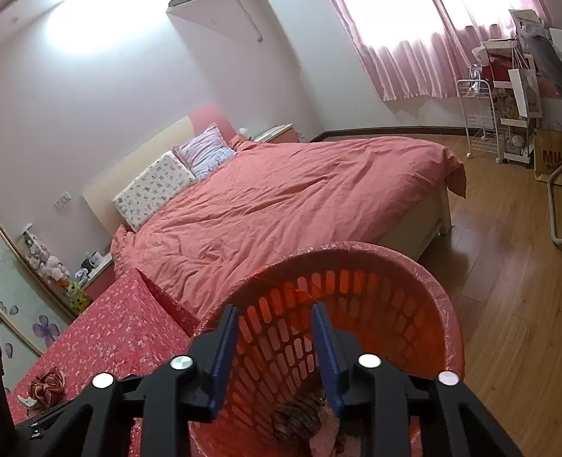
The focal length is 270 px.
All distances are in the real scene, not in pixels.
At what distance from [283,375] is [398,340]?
0.173 metres

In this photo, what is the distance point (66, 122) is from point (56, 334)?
175.9 centimetres

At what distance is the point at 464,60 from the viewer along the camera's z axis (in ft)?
4.062

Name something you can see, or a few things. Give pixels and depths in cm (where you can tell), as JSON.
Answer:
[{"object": "orange slotted plastic basket", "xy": [368, 283], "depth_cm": 27.9}, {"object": "red bunched scrap", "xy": [47, 385]}, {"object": "white wire cart", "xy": [481, 114]}]

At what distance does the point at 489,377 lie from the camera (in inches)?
21.04

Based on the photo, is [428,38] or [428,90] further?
[428,90]

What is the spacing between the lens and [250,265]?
76.7 centimetres

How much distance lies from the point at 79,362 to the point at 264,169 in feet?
4.447

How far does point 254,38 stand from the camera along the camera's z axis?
2.367 m

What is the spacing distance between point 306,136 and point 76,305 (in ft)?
9.596

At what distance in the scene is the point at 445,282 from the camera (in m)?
0.910

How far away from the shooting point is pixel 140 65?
1.859m

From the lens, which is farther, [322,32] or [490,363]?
[322,32]

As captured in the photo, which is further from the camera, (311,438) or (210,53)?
(210,53)

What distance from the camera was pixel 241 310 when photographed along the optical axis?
1.028ft

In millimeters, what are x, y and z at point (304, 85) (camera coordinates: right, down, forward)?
(275, -1659, 2798)

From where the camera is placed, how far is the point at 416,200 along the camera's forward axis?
79.5 centimetres

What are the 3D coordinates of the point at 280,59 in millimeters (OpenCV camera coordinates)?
(2, -1900, 2578)
